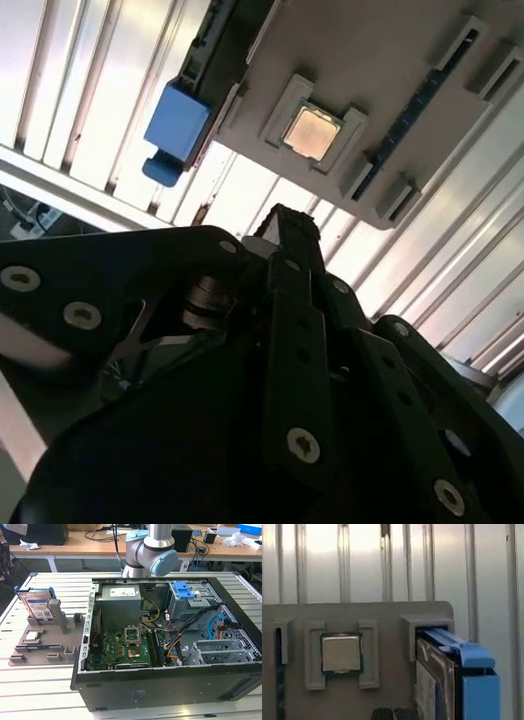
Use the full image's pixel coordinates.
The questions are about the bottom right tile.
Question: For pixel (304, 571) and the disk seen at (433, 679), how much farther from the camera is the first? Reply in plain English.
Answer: 9.6 cm more distance.

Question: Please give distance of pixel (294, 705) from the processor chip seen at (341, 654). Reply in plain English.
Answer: Just about 6.6 cm.

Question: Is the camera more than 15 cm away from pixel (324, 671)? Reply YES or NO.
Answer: YES

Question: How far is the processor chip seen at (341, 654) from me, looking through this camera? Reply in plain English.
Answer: The camera is 34.7 cm from the processor chip seen at (341, 654).

